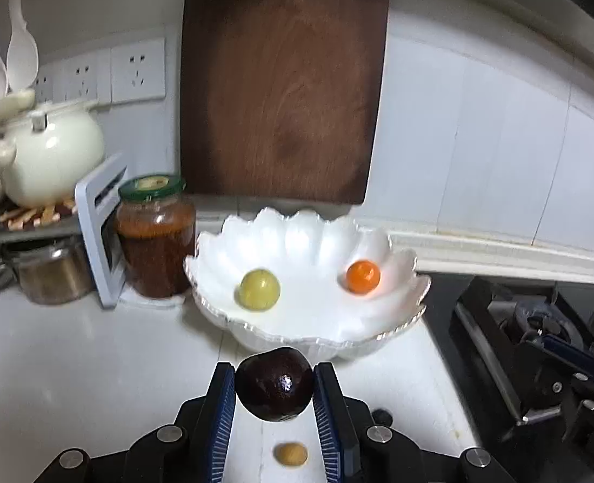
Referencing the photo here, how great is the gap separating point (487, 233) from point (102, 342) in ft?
2.100

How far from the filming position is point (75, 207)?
329 mm

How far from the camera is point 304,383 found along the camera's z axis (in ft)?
0.358

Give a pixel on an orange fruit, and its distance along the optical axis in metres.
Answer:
(362, 275), 0.415 metres

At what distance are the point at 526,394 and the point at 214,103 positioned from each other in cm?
50.0

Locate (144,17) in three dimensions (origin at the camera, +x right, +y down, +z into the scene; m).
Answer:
(-0.204, -0.329, 0.357)

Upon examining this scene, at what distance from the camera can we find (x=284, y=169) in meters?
0.455

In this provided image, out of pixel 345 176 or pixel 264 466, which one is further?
pixel 345 176

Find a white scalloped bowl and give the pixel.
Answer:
(395, 315)

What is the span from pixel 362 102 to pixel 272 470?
0.431 m

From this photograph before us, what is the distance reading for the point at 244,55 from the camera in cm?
38.0

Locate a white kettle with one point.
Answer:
(53, 152)

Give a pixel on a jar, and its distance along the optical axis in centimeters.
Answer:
[154, 236], 34.6 centimeters

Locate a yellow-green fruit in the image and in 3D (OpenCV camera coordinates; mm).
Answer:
(259, 289), at (-42, 53, 367)

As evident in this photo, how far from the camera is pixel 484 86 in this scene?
1.409ft

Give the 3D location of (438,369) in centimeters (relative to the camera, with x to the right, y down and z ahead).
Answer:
(16.0, 13.7, 32.8)

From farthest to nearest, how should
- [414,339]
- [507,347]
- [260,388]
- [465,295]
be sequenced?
[465,295] → [414,339] → [507,347] → [260,388]

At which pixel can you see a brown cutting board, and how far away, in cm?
[282,77], 39.7 cm

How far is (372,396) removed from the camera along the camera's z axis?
29.3 cm

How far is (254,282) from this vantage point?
0.369m

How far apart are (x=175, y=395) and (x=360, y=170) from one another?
1.204 ft

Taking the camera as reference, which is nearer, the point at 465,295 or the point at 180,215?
the point at 180,215

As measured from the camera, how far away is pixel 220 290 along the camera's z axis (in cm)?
38.9
